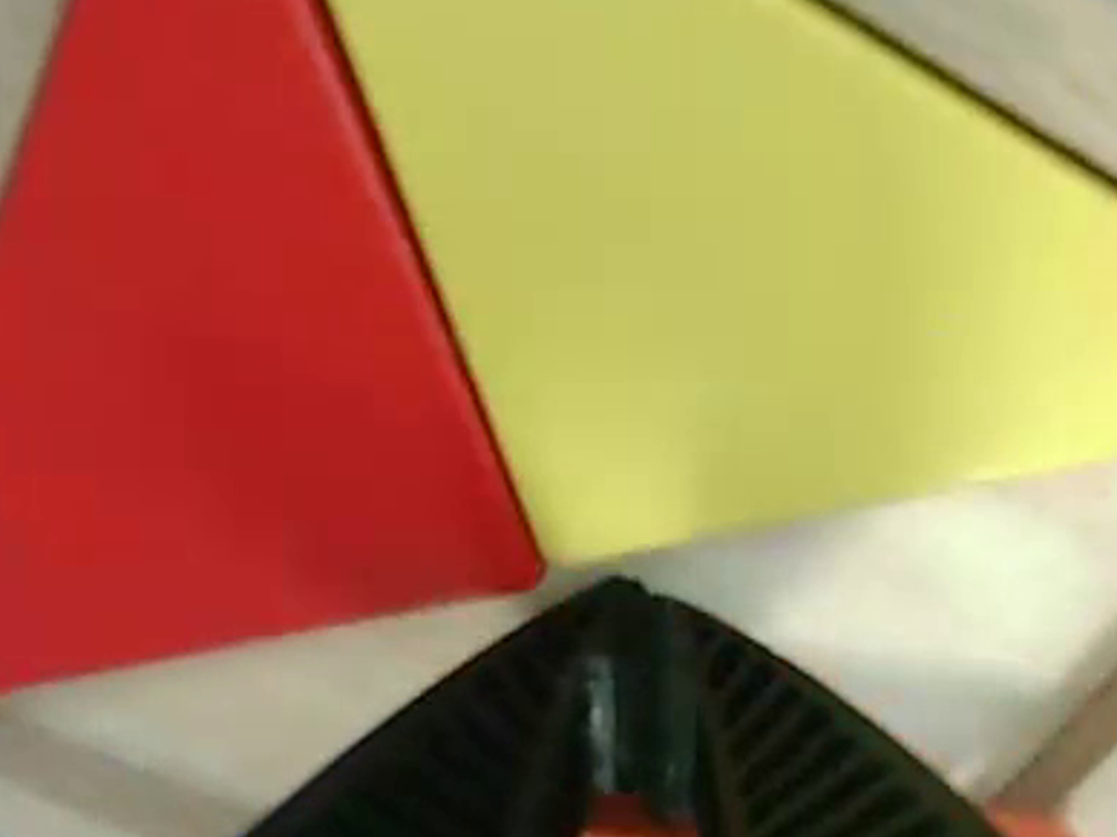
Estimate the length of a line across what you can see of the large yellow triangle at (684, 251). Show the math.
True span ≈ 4.5 cm
Edge pixels: (527, 504), (831, 15)
Span in the image = √((831 − 527)² + (504 − 15)²) = 576 px
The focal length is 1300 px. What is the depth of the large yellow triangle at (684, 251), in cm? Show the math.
Distance from the camera = focal length × true span / span in the image = 1300 × 4.5 / 576 = 10.2 cm
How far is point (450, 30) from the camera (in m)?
0.087
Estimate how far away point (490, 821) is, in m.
0.092
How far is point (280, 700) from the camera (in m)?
0.125
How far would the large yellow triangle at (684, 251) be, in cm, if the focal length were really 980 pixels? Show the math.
Distance from the camera = focal length × true span / span in the image = 980 × 4.5 / 576 = 7.7 cm
